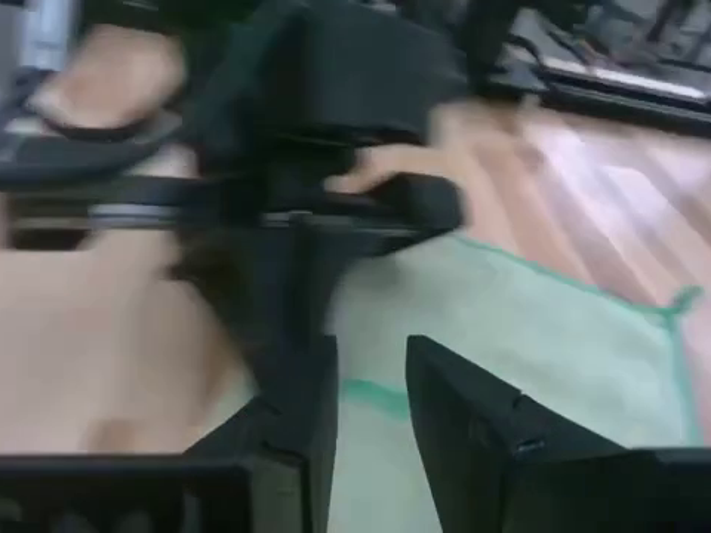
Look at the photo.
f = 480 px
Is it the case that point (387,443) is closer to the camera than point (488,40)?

Yes.

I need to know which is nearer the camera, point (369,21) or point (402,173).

point (369,21)

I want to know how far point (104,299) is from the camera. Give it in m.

0.211

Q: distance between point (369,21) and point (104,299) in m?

0.162

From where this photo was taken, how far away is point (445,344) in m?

0.246

